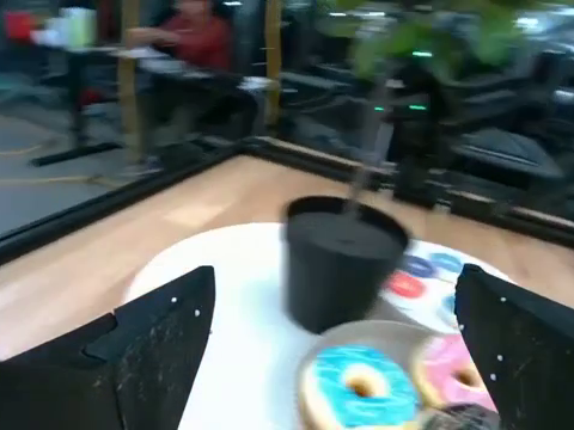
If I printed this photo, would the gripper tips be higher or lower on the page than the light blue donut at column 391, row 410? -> In the photo, the gripper tips appear higher than the light blue donut at column 391, row 410.
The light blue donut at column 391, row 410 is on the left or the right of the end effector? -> I'm going with right.
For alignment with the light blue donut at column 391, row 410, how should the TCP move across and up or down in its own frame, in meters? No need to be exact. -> It's 0.05 meters to the right and 0.15 meters down in the gripper's frame.
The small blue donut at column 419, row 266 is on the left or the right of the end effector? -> I'm going with right.
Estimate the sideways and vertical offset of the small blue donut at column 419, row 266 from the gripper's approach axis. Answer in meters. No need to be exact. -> To center the small blue donut at column 419, row 266 on the tool axis, the gripper moves 0.13 meters to the right and 0.16 meters down.
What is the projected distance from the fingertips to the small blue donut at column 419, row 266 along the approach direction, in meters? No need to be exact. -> Roughly 0.33 meters.
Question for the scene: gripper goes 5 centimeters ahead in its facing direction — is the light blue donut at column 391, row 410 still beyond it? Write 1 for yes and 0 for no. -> 1
